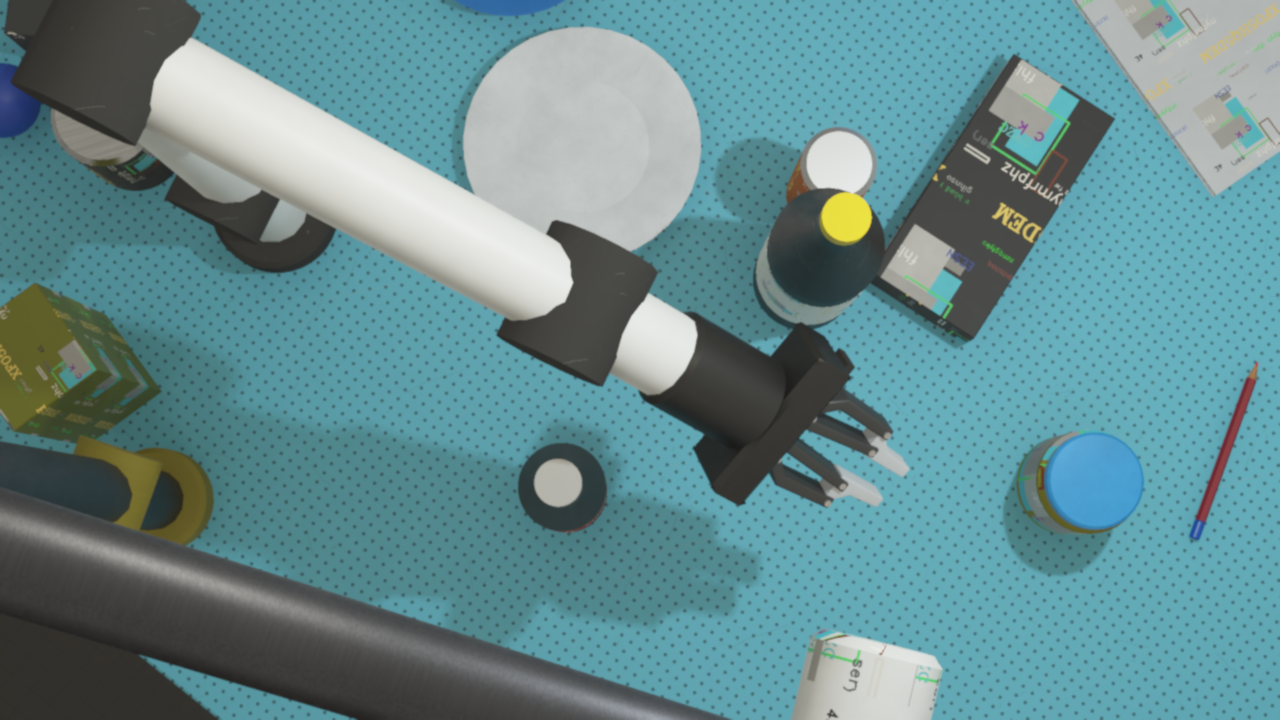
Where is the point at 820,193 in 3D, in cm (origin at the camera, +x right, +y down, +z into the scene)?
(11.9, -10.9, 138.1)

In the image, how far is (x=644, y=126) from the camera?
1.582 m

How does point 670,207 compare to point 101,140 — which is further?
point 670,207

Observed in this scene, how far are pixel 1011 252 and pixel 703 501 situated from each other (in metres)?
0.291

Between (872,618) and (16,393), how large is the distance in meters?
0.630

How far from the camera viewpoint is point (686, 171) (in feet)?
5.148

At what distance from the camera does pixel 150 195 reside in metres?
1.577

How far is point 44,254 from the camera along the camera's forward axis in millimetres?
1572

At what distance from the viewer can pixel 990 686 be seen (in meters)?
1.551

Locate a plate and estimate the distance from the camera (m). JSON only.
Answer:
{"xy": [584, 135], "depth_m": 1.580}

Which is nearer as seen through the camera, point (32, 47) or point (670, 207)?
point (32, 47)

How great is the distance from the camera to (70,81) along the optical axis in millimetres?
1031

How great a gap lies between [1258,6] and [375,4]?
668mm

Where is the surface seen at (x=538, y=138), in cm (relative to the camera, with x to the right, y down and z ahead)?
(-7.6, -16.7, 158.0)

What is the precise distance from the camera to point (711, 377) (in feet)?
4.061

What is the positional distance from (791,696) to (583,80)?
485 millimetres

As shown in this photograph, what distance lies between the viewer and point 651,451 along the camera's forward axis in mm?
1564

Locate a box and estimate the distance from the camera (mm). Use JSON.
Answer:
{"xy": [66, 368], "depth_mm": 1371}

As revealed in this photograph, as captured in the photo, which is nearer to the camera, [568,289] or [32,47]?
[32,47]
